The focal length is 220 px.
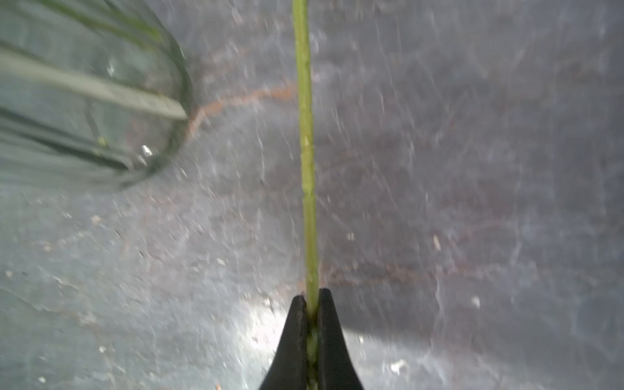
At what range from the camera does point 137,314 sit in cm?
13.9

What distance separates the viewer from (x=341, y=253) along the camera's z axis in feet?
0.375

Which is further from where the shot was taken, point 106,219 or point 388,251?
point 106,219

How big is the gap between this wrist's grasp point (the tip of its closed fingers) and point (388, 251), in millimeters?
48

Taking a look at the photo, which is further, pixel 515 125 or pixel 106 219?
pixel 106 219

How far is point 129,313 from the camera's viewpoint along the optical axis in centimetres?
14.1

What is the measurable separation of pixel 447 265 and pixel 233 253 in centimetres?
11.2

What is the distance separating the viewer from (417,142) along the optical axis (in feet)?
0.357

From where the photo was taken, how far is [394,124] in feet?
0.365

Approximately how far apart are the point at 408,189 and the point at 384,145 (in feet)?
0.079

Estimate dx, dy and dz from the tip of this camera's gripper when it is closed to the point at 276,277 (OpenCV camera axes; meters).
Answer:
(-0.018, -0.005, 0.026)

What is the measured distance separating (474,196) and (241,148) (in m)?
0.123

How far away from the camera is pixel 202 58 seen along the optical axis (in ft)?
0.446

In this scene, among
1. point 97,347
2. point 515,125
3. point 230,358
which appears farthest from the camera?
point 97,347

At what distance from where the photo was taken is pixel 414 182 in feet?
0.355

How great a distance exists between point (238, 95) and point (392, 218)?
0.356 ft

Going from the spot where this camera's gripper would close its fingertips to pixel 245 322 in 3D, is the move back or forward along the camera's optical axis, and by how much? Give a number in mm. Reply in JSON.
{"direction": "forward", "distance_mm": 29}

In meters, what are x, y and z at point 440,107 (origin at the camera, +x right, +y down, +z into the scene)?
(0.066, -0.037, 0.107)

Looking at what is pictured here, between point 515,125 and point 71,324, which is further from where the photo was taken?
point 71,324

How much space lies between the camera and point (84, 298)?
0.149 metres

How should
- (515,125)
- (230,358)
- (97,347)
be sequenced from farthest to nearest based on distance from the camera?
(97,347), (230,358), (515,125)

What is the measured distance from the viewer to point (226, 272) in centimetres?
12.8

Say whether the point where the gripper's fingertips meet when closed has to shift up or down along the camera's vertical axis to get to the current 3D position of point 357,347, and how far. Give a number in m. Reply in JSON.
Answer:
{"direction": "down", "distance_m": 0.025}

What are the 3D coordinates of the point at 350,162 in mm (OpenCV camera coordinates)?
(23, -13, 115)

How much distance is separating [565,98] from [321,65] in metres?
0.112

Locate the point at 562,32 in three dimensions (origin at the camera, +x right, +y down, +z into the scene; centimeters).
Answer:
(11.5, -6.5, 9.8)
